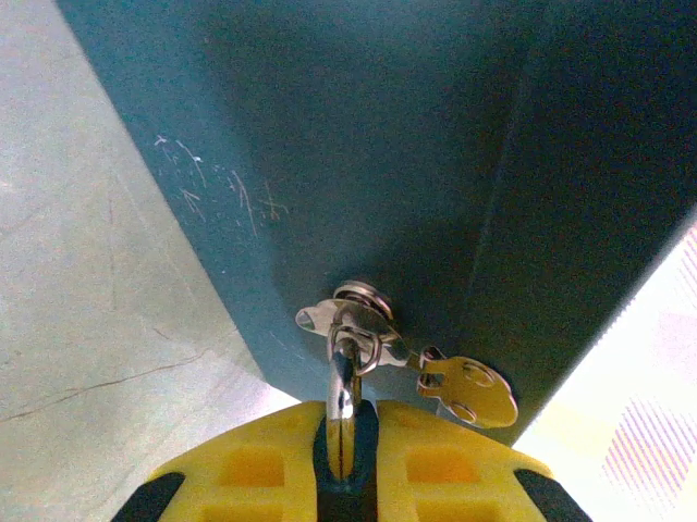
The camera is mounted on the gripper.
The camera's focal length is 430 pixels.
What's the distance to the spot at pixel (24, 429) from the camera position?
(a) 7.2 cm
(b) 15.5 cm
(a)
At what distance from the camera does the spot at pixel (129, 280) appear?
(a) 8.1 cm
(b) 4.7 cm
(a)
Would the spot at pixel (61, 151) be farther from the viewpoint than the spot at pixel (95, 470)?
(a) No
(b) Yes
(a)
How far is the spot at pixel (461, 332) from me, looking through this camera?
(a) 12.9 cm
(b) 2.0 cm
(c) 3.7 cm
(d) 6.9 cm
(d)
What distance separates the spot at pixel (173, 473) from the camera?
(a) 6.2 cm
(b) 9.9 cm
(a)
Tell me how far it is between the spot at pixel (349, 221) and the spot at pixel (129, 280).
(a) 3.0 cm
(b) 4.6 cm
(b)
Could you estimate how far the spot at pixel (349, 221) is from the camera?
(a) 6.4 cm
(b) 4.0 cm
(a)
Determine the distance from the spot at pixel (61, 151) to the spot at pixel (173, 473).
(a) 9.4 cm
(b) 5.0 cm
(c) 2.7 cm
(b)
